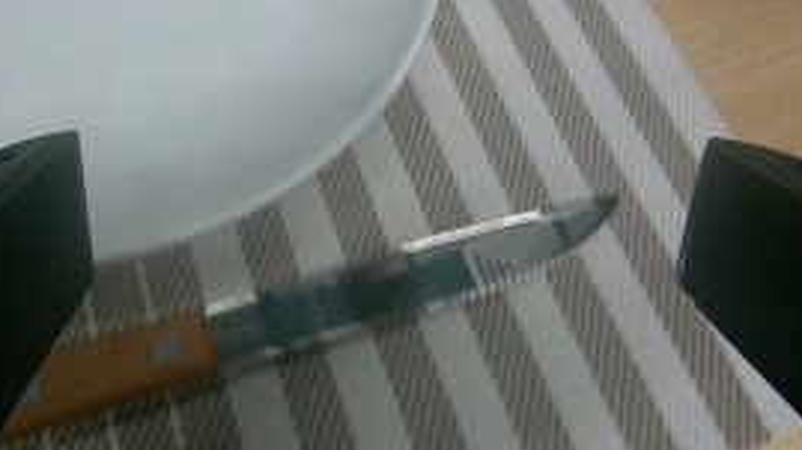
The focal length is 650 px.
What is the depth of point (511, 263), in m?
0.155
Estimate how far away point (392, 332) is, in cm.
14.7
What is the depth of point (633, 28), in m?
0.193
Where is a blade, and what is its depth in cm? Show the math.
Location: (448, 266)
Edge pixels: (407, 246), (427, 312)
Span in the image = √((427 − 407)² + (312 − 246)²) = 69 px
Physical span ≈ 1.5 cm
Depth = focal length × physical span ÷ span in the image = 650 × 1.5 ÷ 69 = 14.1 cm
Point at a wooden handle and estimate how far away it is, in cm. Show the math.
Location: (99, 374)
Edge pixels: (31, 396), (210, 339)
Span in the image = √((210 − 31)² + (396 − 339)²) = 188 px
Physical span ≈ 3.5 cm
Depth = focal length × physical span ÷ span in the image = 650 × 3.5 ÷ 188 = 12.1 cm
